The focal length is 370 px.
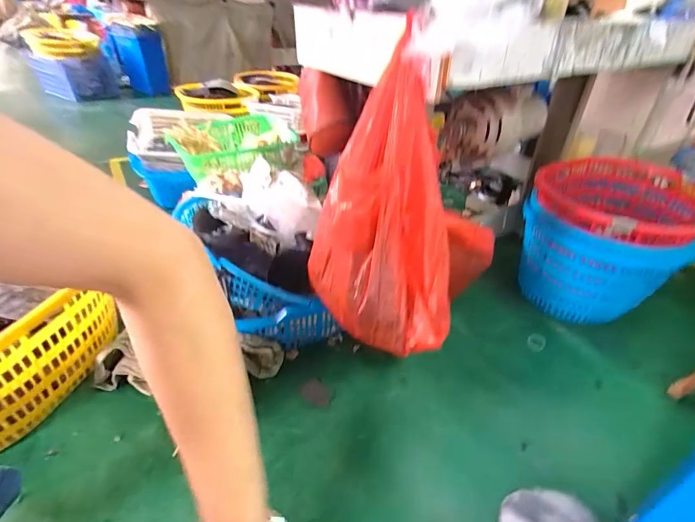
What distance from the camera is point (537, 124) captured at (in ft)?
3.188

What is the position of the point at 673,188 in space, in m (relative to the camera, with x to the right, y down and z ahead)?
(1.141, -0.253, 1.252)

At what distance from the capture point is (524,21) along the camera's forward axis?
0.593 metres

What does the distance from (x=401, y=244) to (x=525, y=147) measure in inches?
51.18

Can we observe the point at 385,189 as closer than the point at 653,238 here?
Yes

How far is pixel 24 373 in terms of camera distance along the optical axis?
763 millimetres

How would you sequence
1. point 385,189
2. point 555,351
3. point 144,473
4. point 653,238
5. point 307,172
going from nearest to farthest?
1. point 385,189
2. point 144,473
3. point 653,238
4. point 555,351
5. point 307,172

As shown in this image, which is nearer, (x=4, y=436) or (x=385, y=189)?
(x=385, y=189)

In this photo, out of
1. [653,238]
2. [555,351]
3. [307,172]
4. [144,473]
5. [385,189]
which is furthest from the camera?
[307,172]

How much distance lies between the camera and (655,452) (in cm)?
80.9

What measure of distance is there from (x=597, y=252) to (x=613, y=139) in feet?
2.928

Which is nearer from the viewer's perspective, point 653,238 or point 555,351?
point 653,238

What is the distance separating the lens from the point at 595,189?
138.0 centimetres

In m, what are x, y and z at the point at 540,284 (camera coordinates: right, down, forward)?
(0.625, 0.078, 1.163)

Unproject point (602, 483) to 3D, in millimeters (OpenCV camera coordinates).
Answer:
(543, 474, 750)

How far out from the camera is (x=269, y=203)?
3.738 feet

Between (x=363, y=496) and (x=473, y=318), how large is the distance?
58.9cm

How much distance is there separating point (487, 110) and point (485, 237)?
0.294 metres

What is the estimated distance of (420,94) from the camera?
2.022ft

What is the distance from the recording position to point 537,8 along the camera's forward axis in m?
0.574

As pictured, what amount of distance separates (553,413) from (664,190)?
3.117ft

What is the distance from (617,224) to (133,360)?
4.117 feet

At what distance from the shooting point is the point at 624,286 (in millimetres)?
1032
